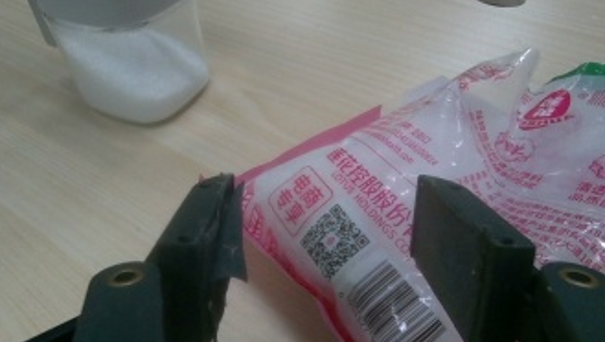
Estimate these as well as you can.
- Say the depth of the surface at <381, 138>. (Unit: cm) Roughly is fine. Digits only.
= 16
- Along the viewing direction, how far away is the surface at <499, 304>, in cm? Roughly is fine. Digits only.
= 7
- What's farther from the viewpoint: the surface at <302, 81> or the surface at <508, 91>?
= surface at <302, 81>
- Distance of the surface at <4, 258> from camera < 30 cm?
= yes
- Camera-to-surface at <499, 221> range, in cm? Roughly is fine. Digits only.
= 8
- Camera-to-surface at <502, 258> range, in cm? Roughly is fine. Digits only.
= 7
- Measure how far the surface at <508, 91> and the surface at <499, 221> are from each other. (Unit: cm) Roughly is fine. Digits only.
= 13
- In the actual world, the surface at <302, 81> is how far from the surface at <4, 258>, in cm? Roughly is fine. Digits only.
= 21
